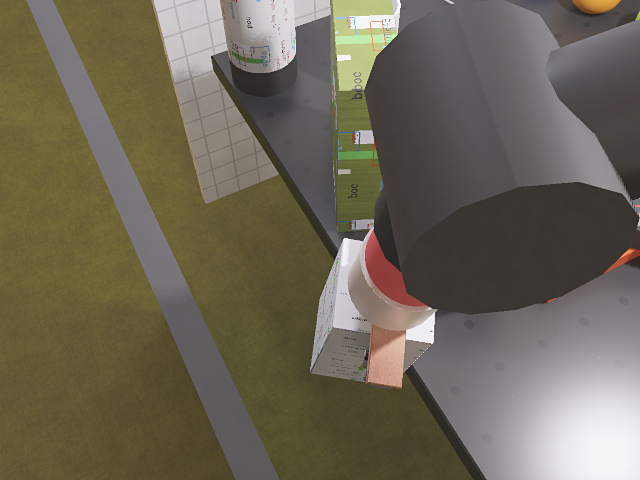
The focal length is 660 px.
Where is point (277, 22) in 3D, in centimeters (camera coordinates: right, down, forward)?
(-5.0, -25.6, 78.2)

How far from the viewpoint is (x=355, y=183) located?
0.674 metres

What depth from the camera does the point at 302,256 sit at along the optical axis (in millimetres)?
1462

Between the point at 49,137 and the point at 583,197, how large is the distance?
165.6cm

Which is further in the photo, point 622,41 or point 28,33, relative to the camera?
point 28,33

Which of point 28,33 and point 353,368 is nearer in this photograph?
point 353,368

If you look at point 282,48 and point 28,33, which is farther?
point 28,33

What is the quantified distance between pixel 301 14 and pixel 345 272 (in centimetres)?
91.7

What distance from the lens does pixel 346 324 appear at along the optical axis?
17.72 inches

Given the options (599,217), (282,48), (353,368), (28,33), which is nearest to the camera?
(599,217)

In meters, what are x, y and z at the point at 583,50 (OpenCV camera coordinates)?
(0.103, -0.074, 0.261)

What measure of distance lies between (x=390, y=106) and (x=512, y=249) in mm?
77

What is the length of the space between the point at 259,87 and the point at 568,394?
0.516 meters

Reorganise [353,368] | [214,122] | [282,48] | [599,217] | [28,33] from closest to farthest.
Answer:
1. [599,217]
2. [353,368]
3. [282,48]
4. [214,122]
5. [28,33]

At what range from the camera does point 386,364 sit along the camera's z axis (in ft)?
1.389

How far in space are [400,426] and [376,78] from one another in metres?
1.045

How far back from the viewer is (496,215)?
23.4 cm

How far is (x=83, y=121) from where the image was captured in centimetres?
48.5

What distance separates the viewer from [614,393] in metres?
0.633

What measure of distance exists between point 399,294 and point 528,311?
0.354 metres

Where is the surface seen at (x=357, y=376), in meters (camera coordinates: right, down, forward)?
(0.031, 0.113, 0.550)

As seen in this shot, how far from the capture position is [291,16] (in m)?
0.800

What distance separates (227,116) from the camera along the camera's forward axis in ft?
4.495
